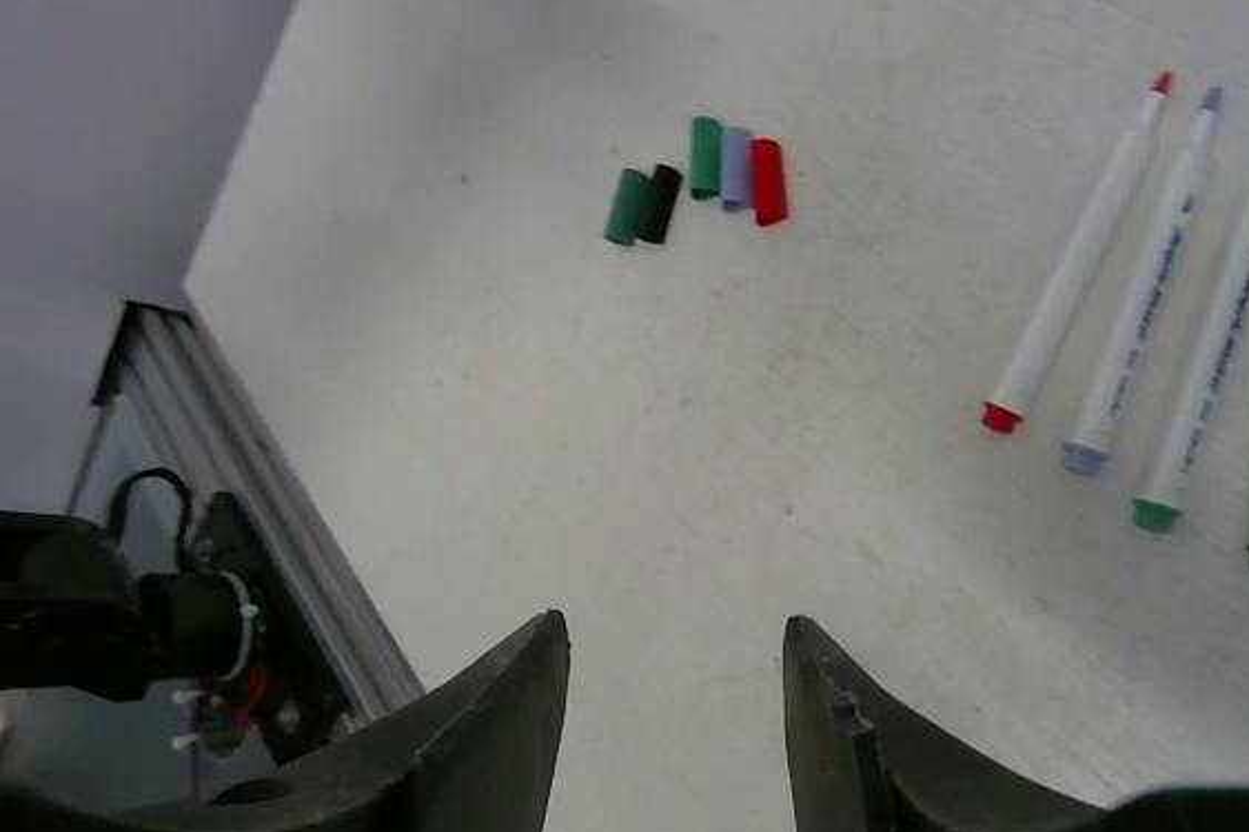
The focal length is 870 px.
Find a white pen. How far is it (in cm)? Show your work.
Position in the image: (1068, 287)
Endpoints: (996, 428), (1170, 86)
Size in the image = √((1170 − 996)² + (428 − 86)²) = 384 px
Real size ≈ 10.9 cm
Depth = focal length × real size ÷ size in the image = 870 × 10.9 ÷ 384 = 24.7 cm
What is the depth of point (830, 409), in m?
0.314
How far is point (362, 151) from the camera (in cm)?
51.0
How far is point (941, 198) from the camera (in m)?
0.294
